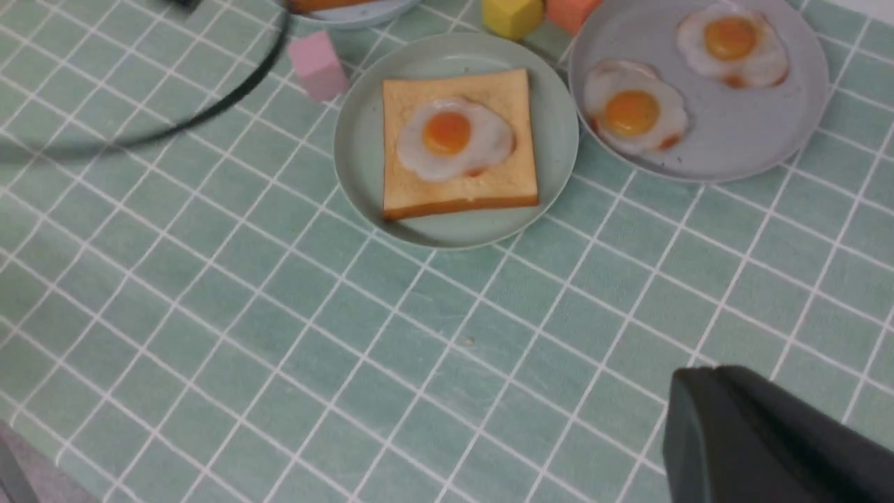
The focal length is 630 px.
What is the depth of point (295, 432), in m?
0.45
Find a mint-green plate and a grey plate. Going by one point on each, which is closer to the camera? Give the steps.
Mint-green plate: pixel (451, 54), depth ≈ 55.2 cm
Grey plate: pixel (752, 124), depth ≈ 48.7 cm
Compare the depths: 48.7 < 55.2
Closer to the camera: grey plate
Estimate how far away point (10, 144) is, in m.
0.58
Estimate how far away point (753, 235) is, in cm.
46.0
